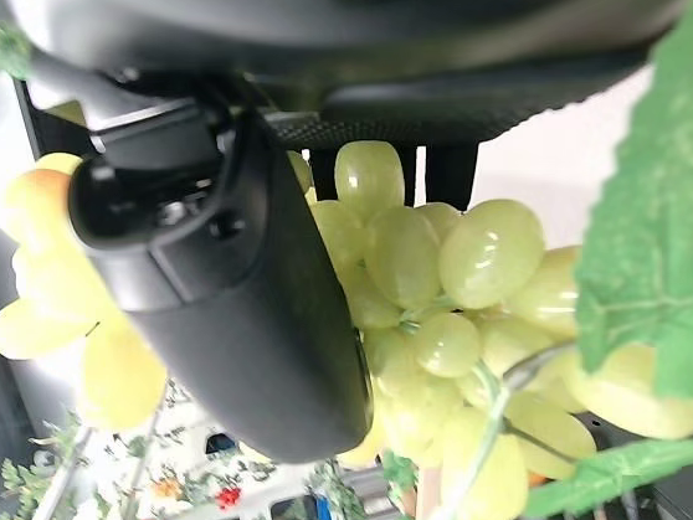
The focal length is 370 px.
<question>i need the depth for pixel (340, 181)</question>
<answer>The camera is 0.104 metres from pixel (340, 181).</answer>
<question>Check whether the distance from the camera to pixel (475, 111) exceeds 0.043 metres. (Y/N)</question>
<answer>Y</answer>
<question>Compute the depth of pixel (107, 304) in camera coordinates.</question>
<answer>Estimated at 0.093 metres.</answer>
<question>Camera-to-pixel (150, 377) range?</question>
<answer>0.099 metres or so.</answer>
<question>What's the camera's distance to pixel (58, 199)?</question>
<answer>Somewhere near 0.110 metres.</answer>
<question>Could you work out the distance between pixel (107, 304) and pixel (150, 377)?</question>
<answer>Looks like 0.022 metres.</answer>
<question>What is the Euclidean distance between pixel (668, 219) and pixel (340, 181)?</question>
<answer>0.071 metres or so.</answer>
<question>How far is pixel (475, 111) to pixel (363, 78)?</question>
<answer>About 0.030 metres apart.</answer>
